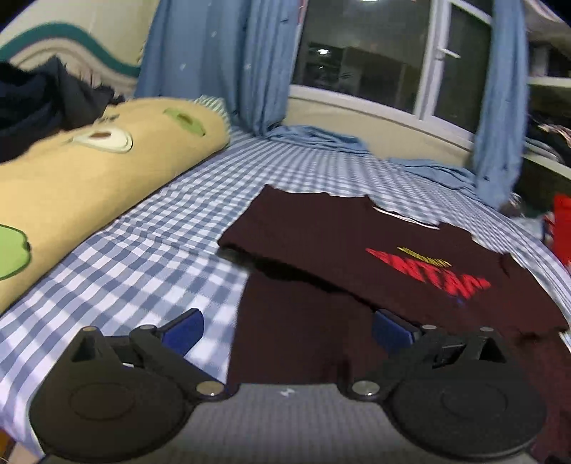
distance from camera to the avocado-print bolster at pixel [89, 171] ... 321 mm
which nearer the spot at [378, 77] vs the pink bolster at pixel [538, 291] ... Pink bolster not found
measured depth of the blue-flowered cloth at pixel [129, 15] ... Not in the image
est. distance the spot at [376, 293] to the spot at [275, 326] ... 114 mm
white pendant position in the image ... Not in this picture
